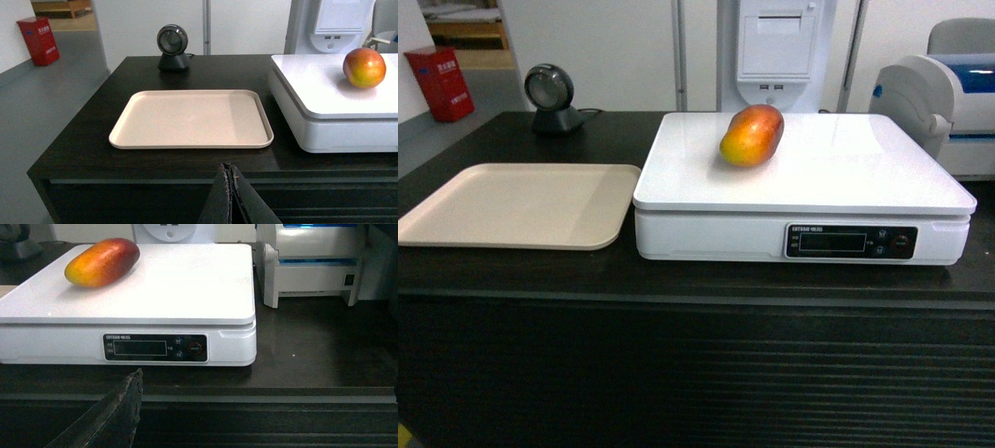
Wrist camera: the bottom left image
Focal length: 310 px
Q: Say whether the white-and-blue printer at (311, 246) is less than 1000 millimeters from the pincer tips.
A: yes
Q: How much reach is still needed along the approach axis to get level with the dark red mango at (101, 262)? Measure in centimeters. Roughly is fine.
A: The fingertips would draw even with the dark red mango at (101, 262) after a forward move of 33 centimeters.
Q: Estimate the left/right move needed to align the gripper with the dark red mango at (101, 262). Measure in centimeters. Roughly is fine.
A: The TCP must translate sideways to align with the dark red mango at (101, 262), by 20 centimeters to the left.
